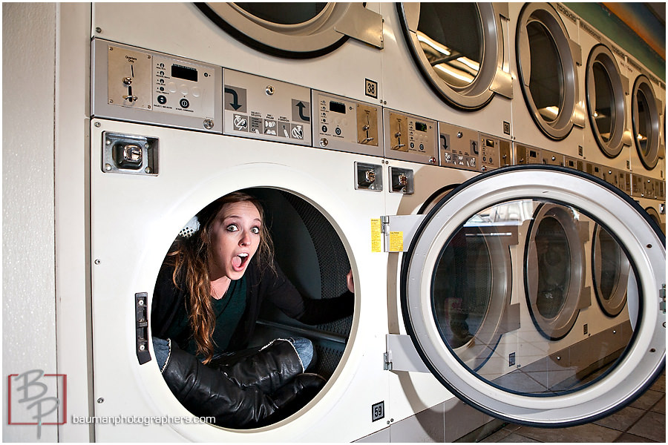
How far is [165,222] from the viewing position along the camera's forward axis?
1226 millimetres

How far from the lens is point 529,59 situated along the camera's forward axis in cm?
260

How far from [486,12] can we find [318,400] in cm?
196

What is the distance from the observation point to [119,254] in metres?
1.16

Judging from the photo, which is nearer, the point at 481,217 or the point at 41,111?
the point at 41,111

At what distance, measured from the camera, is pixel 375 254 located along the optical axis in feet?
5.71

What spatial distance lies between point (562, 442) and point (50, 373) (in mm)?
2015

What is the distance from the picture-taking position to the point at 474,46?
7.76ft

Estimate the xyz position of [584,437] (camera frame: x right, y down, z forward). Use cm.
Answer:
(115, 99, 221)

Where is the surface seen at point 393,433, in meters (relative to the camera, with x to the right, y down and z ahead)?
(0.22, 0.78, 1.77)

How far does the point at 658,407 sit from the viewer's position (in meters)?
2.61

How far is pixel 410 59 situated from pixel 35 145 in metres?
1.37

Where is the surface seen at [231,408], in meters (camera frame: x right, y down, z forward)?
(-0.31, 0.57, 1.47)

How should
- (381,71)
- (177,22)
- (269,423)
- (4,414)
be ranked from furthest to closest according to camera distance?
1. (381,71)
2. (269,423)
3. (177,22)
4. (4,414)

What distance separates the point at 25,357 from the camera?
3.49 feet

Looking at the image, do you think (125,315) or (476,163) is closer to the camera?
(125,315)

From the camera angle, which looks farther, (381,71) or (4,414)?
(381,71)

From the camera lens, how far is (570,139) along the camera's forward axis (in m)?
2.93

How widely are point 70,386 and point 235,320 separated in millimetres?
642

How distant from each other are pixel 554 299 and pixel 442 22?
1.35 metres

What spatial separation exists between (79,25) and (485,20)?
1.89m

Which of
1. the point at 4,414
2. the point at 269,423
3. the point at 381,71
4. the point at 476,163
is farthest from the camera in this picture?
the point at 476,163

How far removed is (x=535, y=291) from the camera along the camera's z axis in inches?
67.8
